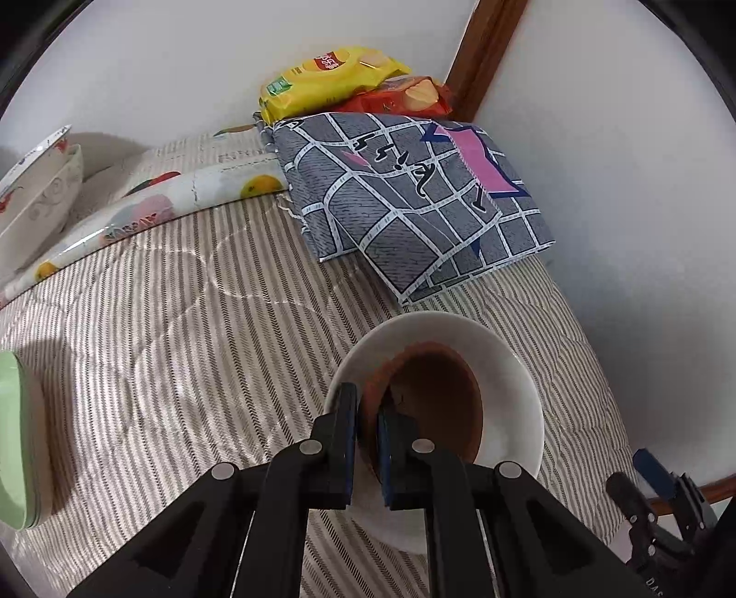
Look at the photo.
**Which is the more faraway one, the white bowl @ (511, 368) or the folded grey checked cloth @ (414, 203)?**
folded grey checked cloth

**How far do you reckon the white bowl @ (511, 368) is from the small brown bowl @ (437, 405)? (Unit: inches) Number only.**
2.0

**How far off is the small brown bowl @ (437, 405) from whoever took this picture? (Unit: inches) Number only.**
5.4

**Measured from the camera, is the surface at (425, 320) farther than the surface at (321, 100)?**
No.

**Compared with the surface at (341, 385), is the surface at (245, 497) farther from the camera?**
No.

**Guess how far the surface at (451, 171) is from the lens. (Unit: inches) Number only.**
9.7

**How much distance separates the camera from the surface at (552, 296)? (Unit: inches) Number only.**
10.9

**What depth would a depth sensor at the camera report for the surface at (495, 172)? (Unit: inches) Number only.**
10.4

